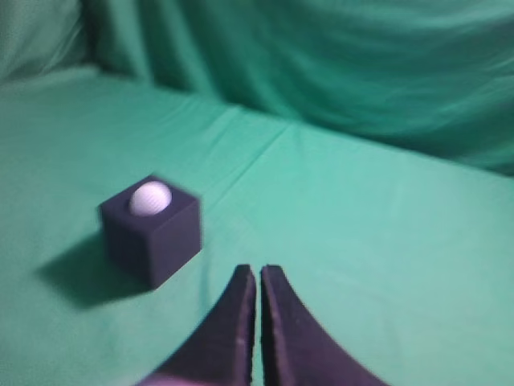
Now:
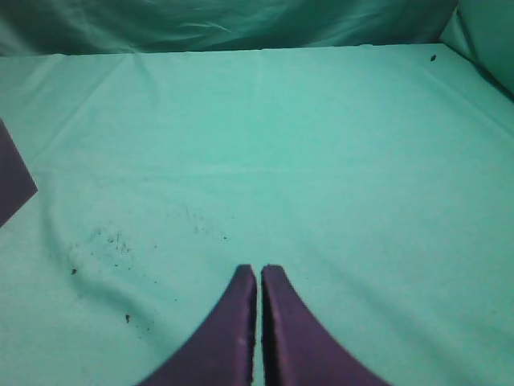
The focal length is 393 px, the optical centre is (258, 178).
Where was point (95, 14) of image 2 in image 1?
[274, 83]
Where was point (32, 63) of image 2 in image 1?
[214, 111]
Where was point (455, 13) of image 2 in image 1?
out of view
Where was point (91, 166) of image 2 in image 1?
[244, 238]
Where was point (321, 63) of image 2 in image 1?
[466, 188]
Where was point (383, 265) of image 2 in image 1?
out of view
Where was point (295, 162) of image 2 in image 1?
[413, 299]
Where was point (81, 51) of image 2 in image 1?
[253, 107]
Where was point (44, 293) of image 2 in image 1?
hidden
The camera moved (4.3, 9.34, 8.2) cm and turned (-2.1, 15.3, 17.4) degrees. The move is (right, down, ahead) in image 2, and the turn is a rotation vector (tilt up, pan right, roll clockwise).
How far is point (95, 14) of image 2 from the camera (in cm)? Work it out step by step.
Match in image 1: (274, 83)
Lens distortion: small
Without the rotation = (274, 83) rotated by (2.1, -15.3, -17.4) degrees = (136, 80)
Shift in y = 80 − 14 = 66 px
Pixels from centre = 80 − 178 = -98 px
Depth = (focal length × move down − pixels from centre × move ahead) ÷ shift = (393 × 9.34 − (-98) × 8.2) ÷ 66 = (3670.62 − (-803.6)) ÷ 66 = 4474.22 ÷ 66 = 67.8 cm
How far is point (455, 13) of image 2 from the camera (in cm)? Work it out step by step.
Match in image 1: out of view, so can't triangulate
Estimated depth ≈ 62.3 cm
